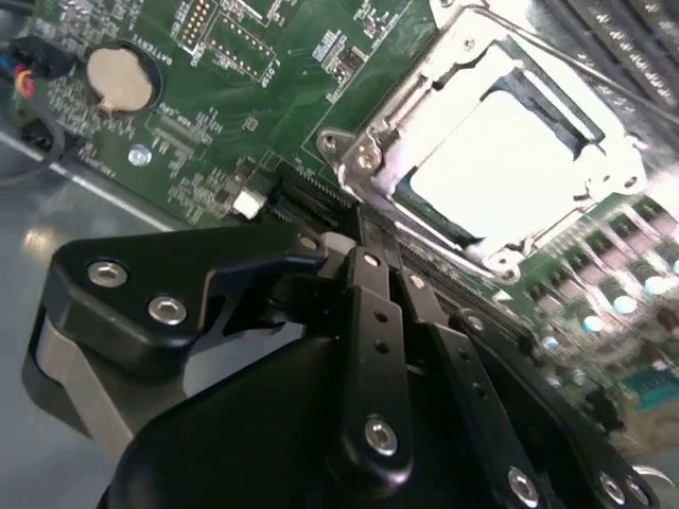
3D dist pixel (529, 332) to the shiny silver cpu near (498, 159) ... 9.7 cm.
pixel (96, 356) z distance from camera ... 7.0 cm.
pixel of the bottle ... Bottle not visible.
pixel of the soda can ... No soda can in this image.
